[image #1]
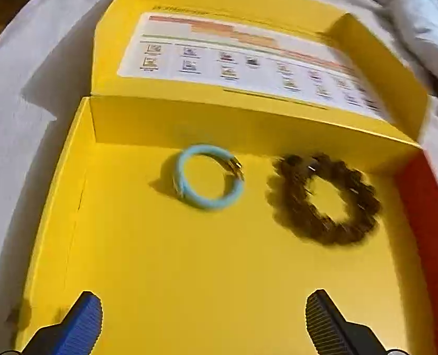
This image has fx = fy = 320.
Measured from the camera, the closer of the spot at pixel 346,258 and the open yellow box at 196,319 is the open yellow box at 196,319.
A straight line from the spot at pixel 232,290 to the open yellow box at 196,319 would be 1.3 inches long.
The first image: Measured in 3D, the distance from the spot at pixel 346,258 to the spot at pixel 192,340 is 5.7 inches.
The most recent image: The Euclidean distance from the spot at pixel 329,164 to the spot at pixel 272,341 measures 6.7 inches.
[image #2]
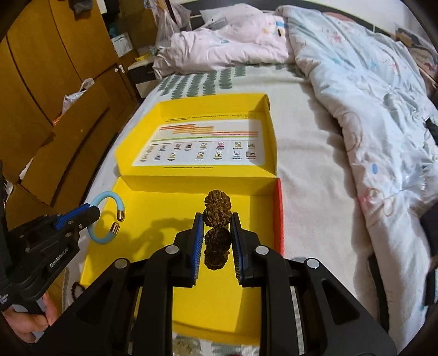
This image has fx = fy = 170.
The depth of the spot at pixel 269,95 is 19.4 inches.
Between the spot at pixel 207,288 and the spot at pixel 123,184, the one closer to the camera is the spot at pixel 207,288.
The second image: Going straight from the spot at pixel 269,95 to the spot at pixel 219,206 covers 19.6 inches.
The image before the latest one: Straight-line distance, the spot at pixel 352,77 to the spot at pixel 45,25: 15.7 inches.
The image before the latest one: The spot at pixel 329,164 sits 11.6 inches from the camera.
